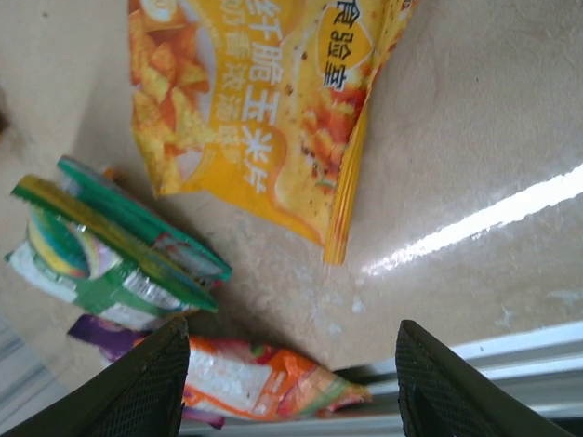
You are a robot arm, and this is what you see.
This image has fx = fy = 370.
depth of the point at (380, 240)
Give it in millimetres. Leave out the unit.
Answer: 192
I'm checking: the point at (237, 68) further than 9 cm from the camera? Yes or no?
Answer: yes
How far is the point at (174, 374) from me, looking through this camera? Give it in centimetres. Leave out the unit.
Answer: 8.3
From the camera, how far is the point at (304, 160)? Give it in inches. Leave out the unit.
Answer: 6.7
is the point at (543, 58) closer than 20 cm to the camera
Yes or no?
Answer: yes
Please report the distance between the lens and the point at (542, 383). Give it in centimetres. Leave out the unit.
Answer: 18.8
